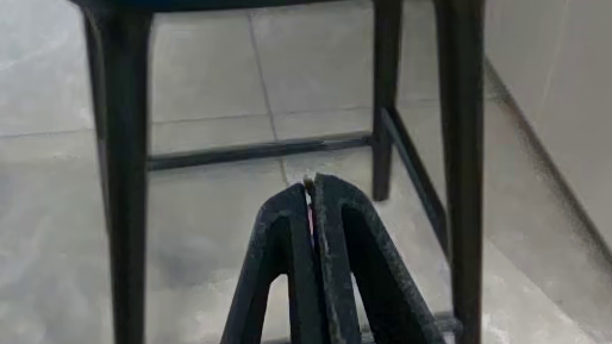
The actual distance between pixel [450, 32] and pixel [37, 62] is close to 1.07 m.
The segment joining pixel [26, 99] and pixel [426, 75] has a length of 0.75 m.
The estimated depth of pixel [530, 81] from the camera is 1.19 m.
